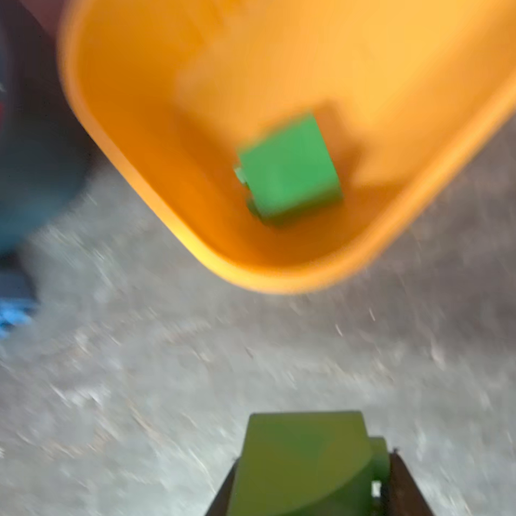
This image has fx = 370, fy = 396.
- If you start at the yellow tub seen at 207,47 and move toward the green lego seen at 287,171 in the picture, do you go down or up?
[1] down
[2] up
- [1]
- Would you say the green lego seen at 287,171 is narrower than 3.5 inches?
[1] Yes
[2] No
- [1]
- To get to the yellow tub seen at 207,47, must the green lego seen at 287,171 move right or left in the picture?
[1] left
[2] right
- [1]
